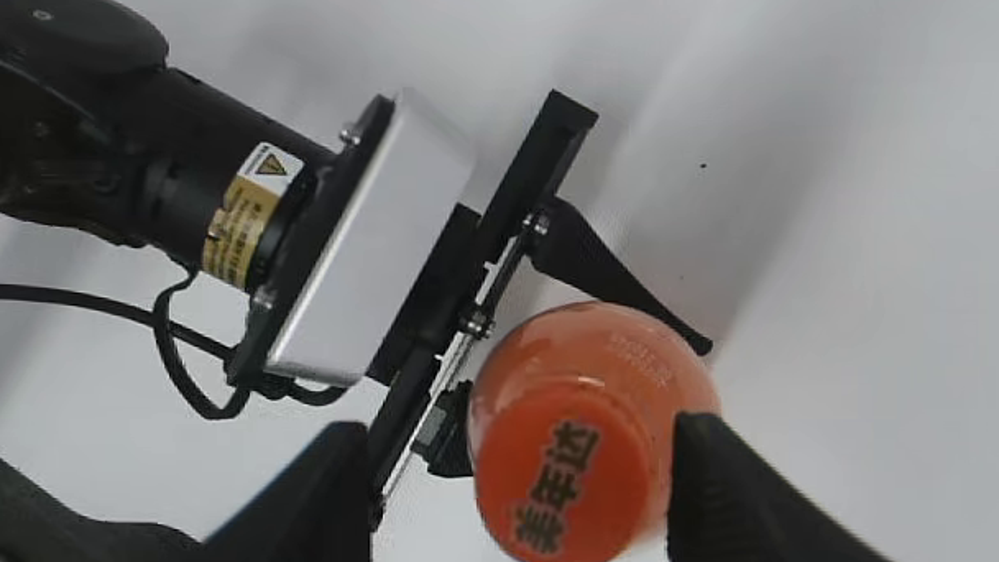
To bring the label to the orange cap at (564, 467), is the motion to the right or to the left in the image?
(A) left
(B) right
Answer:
(B) right
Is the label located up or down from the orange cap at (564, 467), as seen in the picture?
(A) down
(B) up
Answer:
(B) up
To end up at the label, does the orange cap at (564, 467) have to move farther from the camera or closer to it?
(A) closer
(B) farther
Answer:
(B) farther
